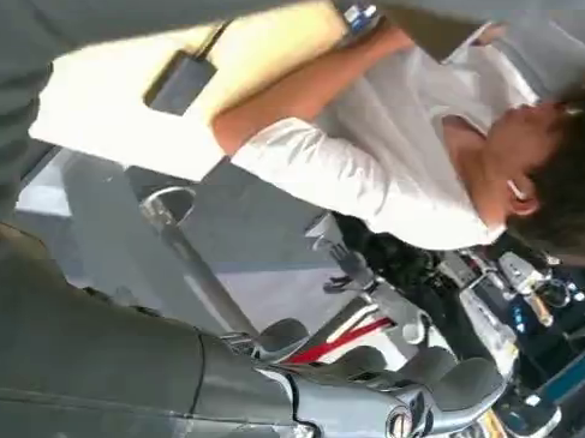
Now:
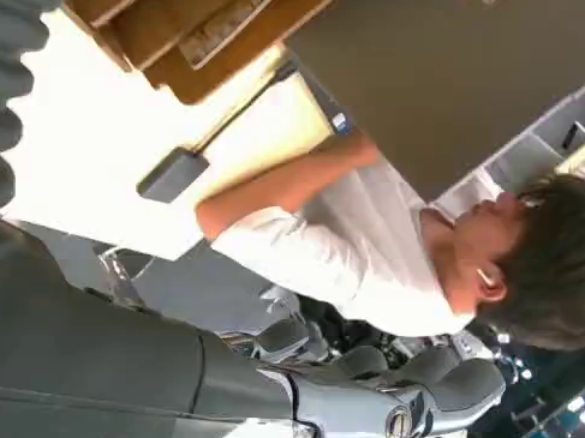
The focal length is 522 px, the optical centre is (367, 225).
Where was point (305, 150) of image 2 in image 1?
[320, 52]
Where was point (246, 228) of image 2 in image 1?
[264, 142]
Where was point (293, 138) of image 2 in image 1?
[305, 39]
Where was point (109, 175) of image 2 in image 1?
[112, 86]
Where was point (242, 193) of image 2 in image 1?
[257, 103]
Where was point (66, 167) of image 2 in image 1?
[63, 76]
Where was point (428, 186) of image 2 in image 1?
[441, 43]
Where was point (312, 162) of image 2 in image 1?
[329, 64]
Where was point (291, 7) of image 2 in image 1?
out of view
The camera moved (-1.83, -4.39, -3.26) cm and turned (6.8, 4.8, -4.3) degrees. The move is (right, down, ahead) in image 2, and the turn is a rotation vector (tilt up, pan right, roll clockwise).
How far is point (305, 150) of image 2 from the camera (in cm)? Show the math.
In image 1: (320, 52)
Lens distortion: small
Corrected for the turn = (320, 52) rotated by (-6.8, -4.8, 4.3) degrees = (288, 113)
Shift in y = 113 - 150 = -37 px
Pixels from centre = 113 - 225 = -112 px
Depth = (focal length * move down - pixels from centre * move ahead) / shift = (522 * (-4.39) - (-112) * (-3.26)) / (-37) = (-2291.58 - 365.12) / (-37) = -2656.7 / (-37) = 71.8 cm
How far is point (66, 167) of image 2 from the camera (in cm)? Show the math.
In image 1: (63, 76)
Lens distortion: small
Corrected for the turn = (63, 76) rotated by (-6.8, -4.8, 4.3) degrees = (22, 111)
Shift in y = 111 - 167 = -56 px
Pixels from centre = 111 - 225 = -114 px
Depth = (focal length * move down - pixels from centre * move ahead) / shift = (522 * (-4.39) - (-114) * (-3.26)) / (-56) = (-2291.58 - 371.64) / (-56) = -2663.22 / (-56) = 47.6 cm
